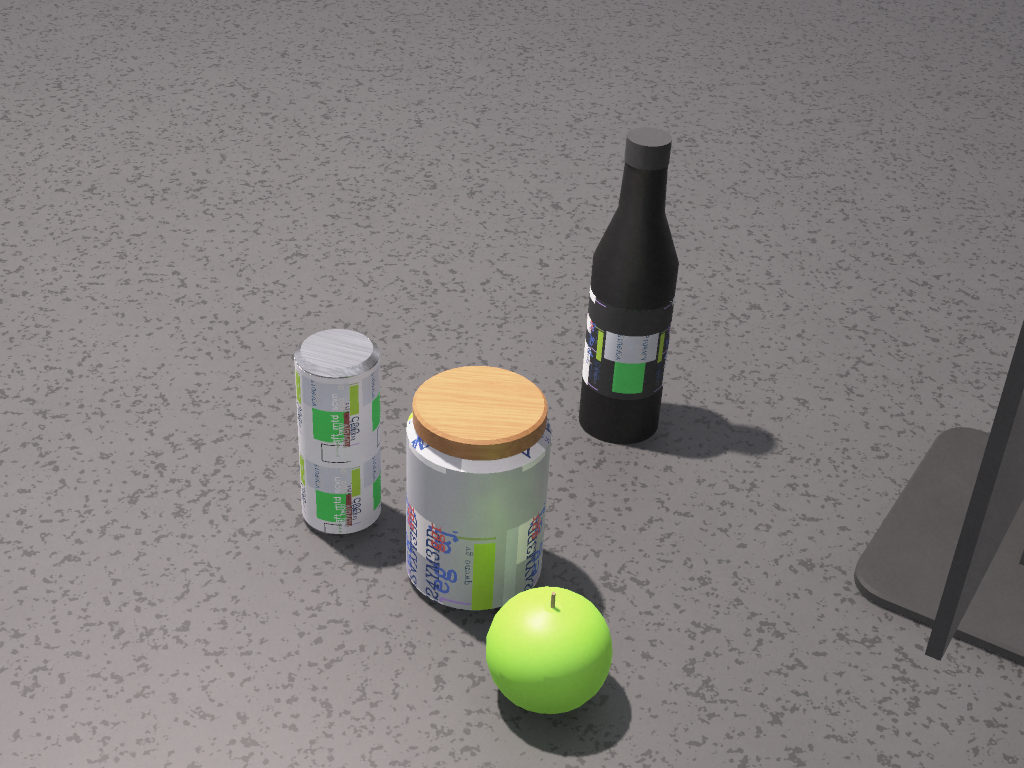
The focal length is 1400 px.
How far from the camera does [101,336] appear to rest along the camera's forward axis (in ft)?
3.665

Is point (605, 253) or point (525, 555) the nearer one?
point (525, 555)

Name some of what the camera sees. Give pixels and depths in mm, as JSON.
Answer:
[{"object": "can", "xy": [339, 430], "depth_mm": 878}]

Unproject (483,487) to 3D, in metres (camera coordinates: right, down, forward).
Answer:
(-0.017, 0.060, 0.816)

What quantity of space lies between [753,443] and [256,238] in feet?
1.631

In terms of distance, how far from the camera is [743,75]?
1636 mm

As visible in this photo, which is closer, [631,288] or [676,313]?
[631,288]

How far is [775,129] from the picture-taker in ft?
4.962

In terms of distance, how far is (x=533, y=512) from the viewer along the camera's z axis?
2.784 ft

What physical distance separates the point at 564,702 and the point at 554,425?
11.89 inches

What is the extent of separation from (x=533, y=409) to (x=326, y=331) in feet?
0.497

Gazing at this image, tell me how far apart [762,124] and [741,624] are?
78.5 centimetres

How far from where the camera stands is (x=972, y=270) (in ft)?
4.175

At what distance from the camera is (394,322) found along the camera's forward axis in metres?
1.154

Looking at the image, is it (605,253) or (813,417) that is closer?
(605,253)

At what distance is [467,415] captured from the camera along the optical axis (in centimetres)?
82.2

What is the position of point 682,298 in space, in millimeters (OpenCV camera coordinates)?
(147, -74, 1208)

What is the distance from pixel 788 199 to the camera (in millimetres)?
1374
